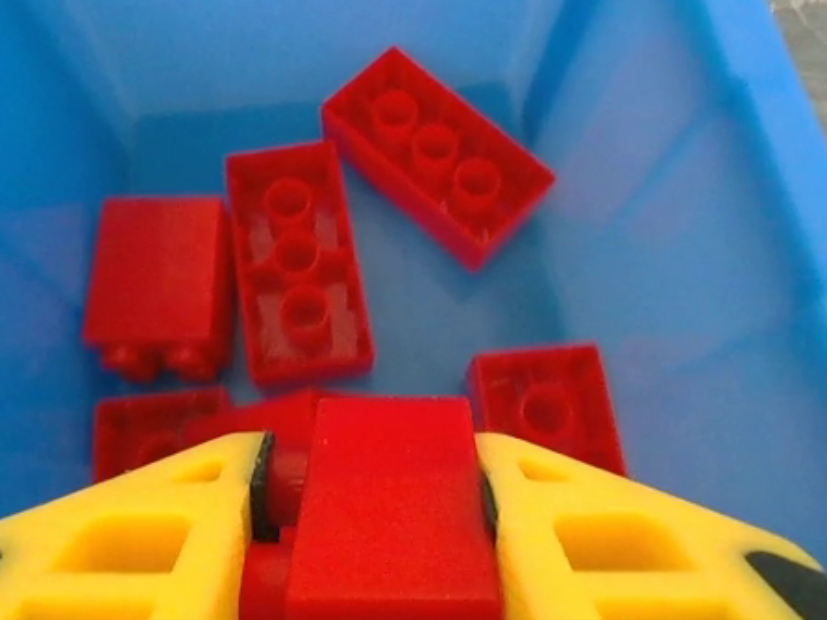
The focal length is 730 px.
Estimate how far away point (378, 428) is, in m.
0.09
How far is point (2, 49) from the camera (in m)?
0.15
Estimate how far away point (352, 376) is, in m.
0.20
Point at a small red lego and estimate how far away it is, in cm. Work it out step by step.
Pixel: (160, 284)
Edges: (159, 198), (159, 372)
Apparent span = 372 - 198 = 174 px
Physical span ~ 4.5 cm
Distance = focal length * physical span / apparent span = 730 * 4.5 / 174 = 18.9 cm
